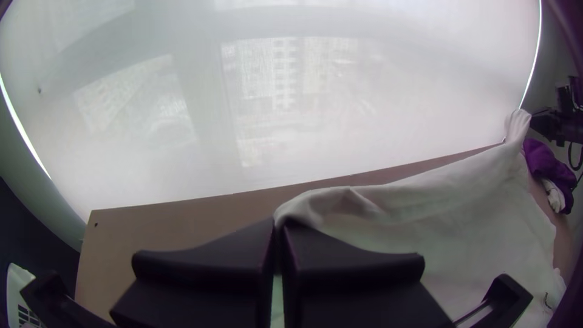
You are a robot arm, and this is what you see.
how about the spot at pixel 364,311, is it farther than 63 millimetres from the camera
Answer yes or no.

no

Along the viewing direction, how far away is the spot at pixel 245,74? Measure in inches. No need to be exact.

13 inches

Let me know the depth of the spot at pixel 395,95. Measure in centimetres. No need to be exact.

37 centimetres

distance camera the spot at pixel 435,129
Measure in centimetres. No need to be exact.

44 centimetres

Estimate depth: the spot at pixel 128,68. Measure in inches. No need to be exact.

11 inches

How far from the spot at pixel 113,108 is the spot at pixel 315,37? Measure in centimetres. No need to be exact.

39 centimetres

